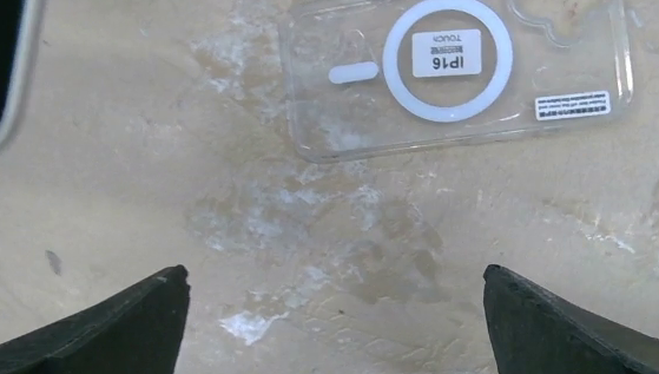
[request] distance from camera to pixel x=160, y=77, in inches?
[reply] 10 inches.
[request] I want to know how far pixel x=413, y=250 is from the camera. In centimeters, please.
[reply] 24 centimeters.
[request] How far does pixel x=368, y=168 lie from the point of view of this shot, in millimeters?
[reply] 243 millimeters.
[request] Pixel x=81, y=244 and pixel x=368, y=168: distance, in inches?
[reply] 6 inches.
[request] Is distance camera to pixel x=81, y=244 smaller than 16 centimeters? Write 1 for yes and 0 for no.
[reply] 0
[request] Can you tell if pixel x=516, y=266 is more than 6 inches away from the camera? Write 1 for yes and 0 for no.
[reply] 1
